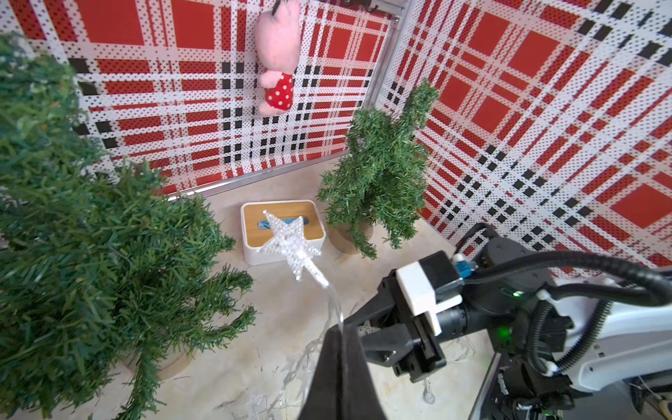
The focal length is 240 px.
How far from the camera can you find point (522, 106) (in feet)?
1.926

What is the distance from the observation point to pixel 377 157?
45.2cm

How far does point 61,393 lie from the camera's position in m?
0.164

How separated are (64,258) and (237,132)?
20.23 inches

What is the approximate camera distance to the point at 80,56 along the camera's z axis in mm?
357

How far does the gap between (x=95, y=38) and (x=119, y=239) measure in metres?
0.360

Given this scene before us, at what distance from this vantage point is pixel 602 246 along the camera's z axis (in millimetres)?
566

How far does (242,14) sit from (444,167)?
0.658 metres

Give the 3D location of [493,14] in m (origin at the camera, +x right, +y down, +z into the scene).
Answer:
(0.373, -0.438, 0.573)

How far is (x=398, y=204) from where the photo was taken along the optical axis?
0.463 meters

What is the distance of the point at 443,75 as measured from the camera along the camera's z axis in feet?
2.262

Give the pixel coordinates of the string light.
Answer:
(336, 306)

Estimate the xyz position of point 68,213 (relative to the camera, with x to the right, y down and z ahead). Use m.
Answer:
(-0.183, 0.004, 0.159)

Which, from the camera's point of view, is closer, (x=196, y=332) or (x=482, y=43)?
(x=196, y=332)

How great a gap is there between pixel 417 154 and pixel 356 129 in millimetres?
134

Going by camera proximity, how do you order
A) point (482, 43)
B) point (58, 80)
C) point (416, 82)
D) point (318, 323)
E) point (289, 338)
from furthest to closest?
point (416, 82) → point (482, 43) → point (318, 323) → point (289, 338) → point (58, 80)

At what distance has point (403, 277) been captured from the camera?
205mm

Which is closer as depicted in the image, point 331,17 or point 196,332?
point 196,332
